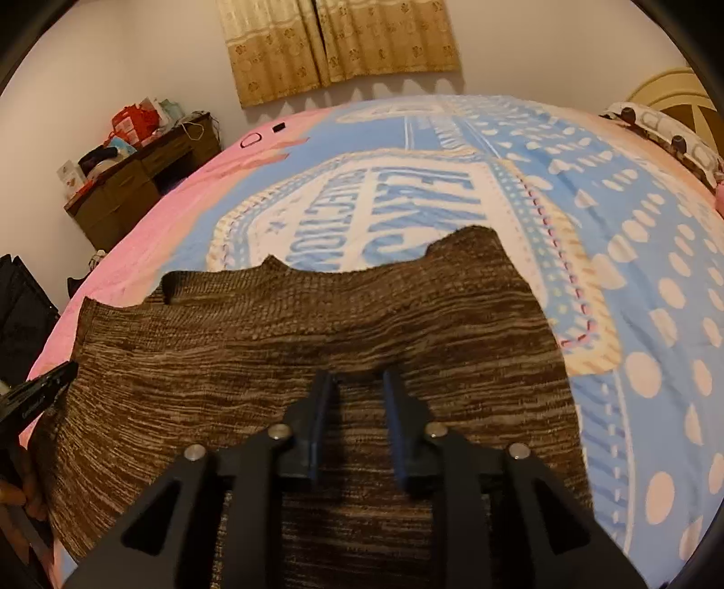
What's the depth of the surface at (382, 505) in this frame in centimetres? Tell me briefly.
The surface at (382, 505) is at a depth of 7.8 cm.
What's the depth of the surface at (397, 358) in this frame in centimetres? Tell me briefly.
The surface at (397, 358) is at a depth of 11.1 cm.
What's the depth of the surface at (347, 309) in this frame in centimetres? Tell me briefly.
The surface at (347, 309) is at a depth of 13.6 cm.
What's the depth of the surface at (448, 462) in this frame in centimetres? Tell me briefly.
The surface at (448, 462) is at a depth of 6.2 cm.
